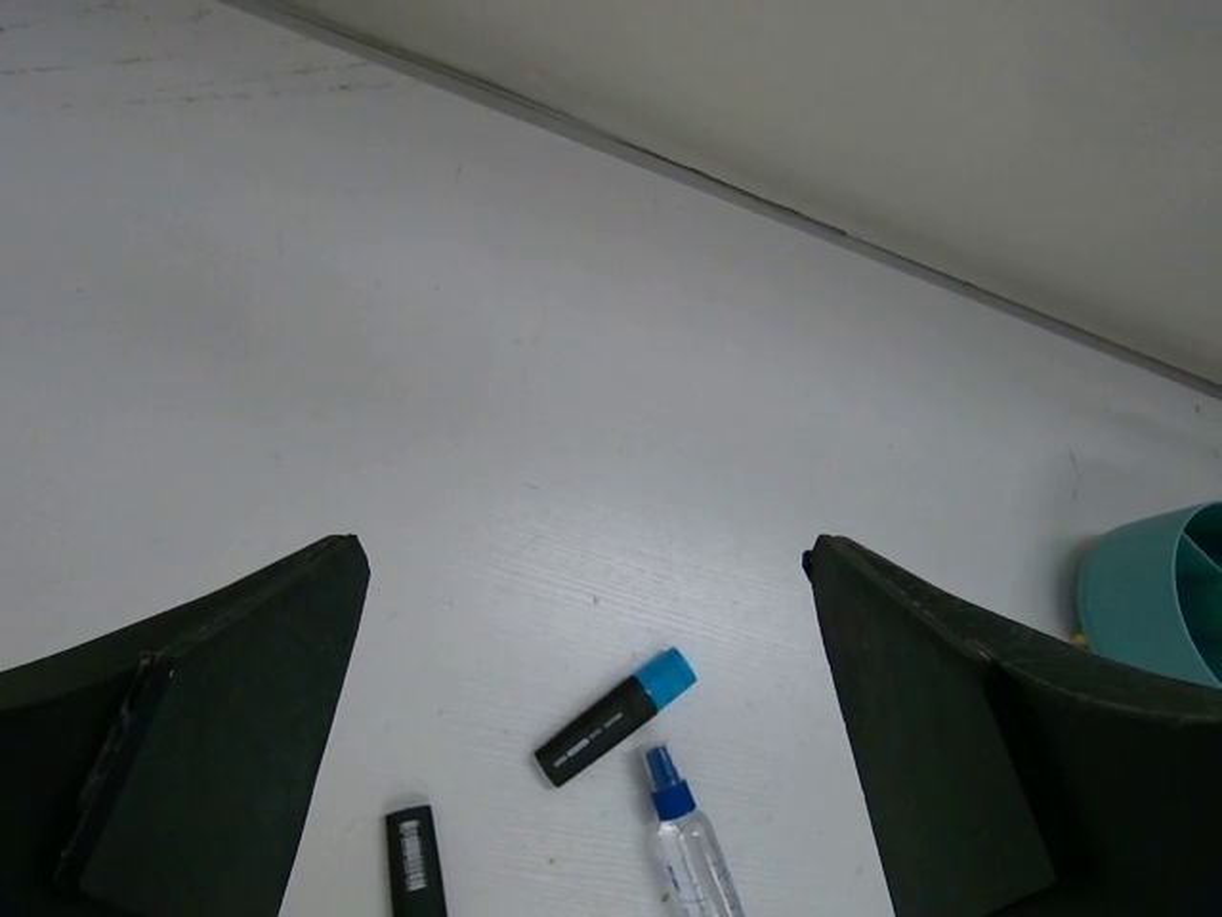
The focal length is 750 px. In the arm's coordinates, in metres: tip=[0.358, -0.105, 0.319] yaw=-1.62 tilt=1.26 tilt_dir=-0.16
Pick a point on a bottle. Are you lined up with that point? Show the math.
Bottle: pixel (684, 845)
Where the gripper would land if it went straight down: (443, 674)
Error right in the image ≈ 0.137 m
Error up in the image ≈ -0.092 m
Image right, in the arm's axes = (cos(yaw), sin(yaw)) = (cos(-1.62), sin(-1.62)) = (-0.049, -0.999)
Image up, in the arm's axes = (-sin(yaw), cos(yaw)) = (0.999, -0.049)
Move = error right × image right + error up × image up = 0.137 × (-0.049, -0.999) + (-0.092) × (0.999, -0.049) = (-0.099, -0.132) m
Goal = tip + move = (0.358, -0.105) + (-0.099, -0.132) = (0.259, -0.237) m
Distance to move = √((-0.099)² + (-0.132)²) = 0.165 m
Lined up (within 0.02 m)? 0.165 ≥ 0.02, so no
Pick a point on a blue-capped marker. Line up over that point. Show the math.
Blue-capped marker: pixel (646, 692)
Where the gripper would land if it went straight down: (443, 674)
Error right in the image ≈ 0.116 m
Error up in the image ≈ -0.009 m
Image right, in the arm's axes = (cos(yaw), sin(yaw)) = (cos(-1.62), sin(-1.62)) = (-0.049, -0.999)
Image up, in the arm's axes = (-sin(yaw), cos(yaw)) = (0.999, -0.049)
Move = error right × image right + error up × image up = 0.116 × (-0.049, -0.999) + (-0.009) × (0.999, -0.049) = (-0.015, -0.115) m
Goal = tip + move = (0.358, -0.105) + (-0.015, -0.115) = (0.343, -0.220) m
Distance to move = √((-0.015)² + (-0.115)²) = 0.116 m
Lined up to begin with (within 0.02 m)? 0.116 ≥ 0.02, so no
